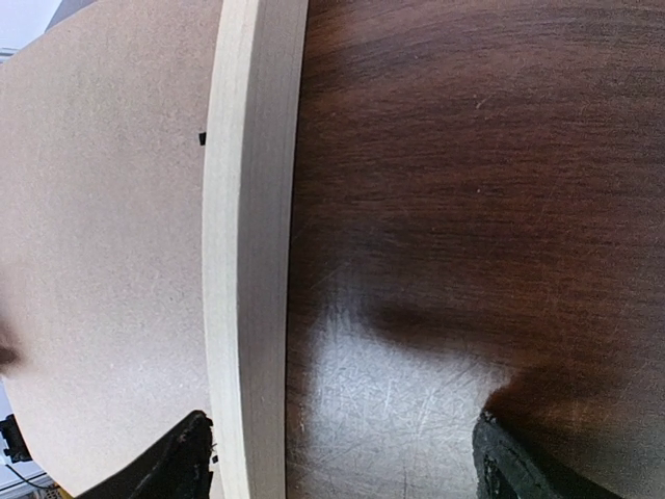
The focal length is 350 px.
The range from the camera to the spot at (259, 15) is 9.0cm.
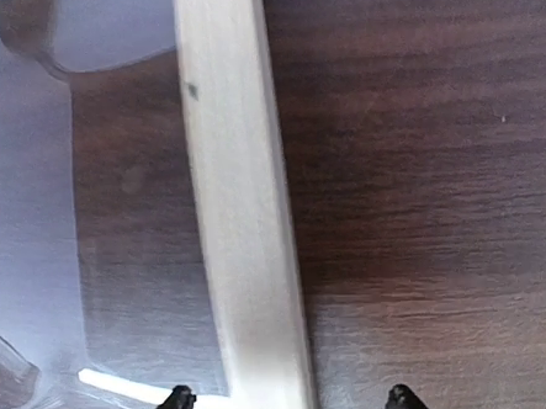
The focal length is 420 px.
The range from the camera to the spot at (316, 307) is 13.5cm.
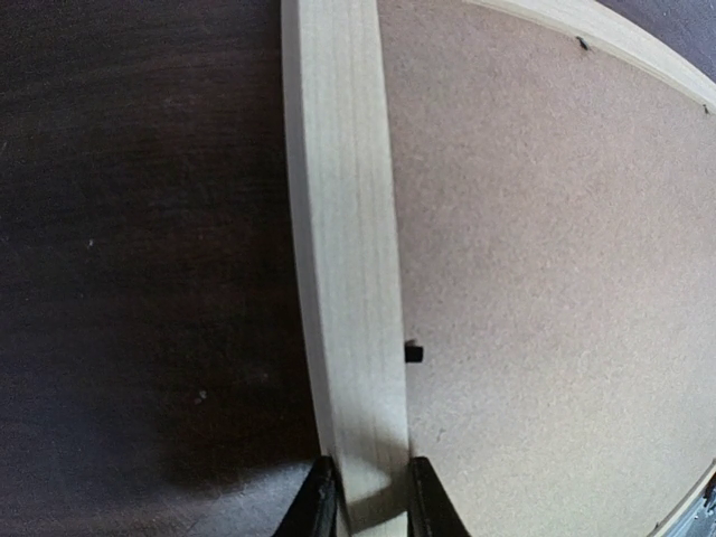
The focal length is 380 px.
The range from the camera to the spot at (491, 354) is 11.3cm.
